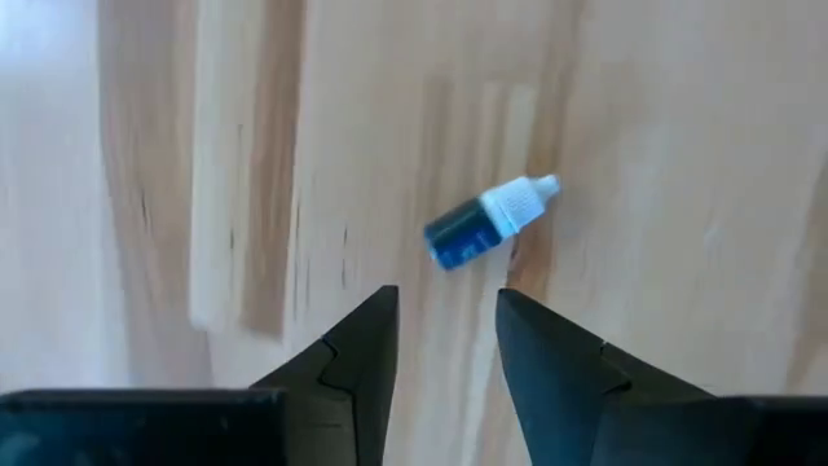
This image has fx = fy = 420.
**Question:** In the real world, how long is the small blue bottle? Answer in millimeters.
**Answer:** 52 millimetres.

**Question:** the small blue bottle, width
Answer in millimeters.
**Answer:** 17 millimetres.

